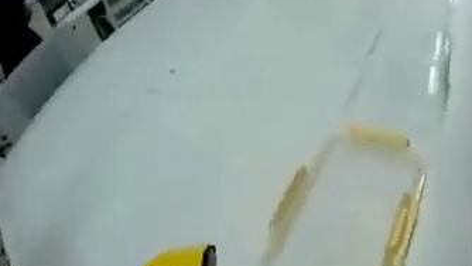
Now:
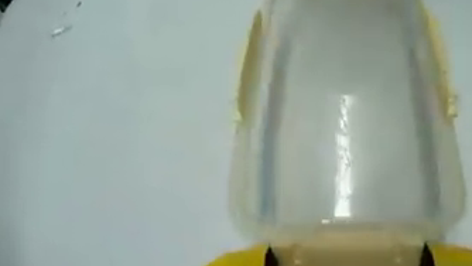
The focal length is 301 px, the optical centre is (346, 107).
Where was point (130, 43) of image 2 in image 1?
[214, 121]
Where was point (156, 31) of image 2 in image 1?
[237, 118]
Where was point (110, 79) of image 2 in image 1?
[192, 148]
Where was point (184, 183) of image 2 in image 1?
[235, 249]
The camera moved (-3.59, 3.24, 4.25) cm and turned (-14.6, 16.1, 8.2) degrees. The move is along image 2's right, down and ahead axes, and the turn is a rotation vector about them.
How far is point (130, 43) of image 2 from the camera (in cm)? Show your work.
Same point in image 1: (214, 121)
Lens distortion: too large to triangulate
Depth by eye ≈ 24.8 cm
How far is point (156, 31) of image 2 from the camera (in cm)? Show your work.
Same point in image 1: (237, 118)
Lens distortion: too large to triangulate
Depth by eye ≈ 25.2 cm
